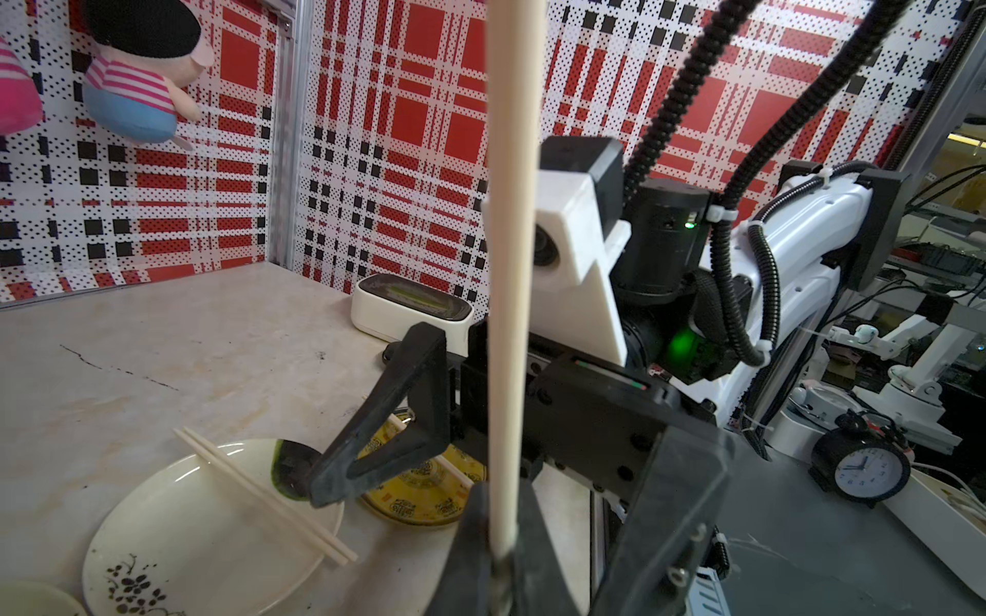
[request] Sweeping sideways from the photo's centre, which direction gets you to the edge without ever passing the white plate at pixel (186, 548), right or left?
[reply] right
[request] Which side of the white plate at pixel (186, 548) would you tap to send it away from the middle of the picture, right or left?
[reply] right
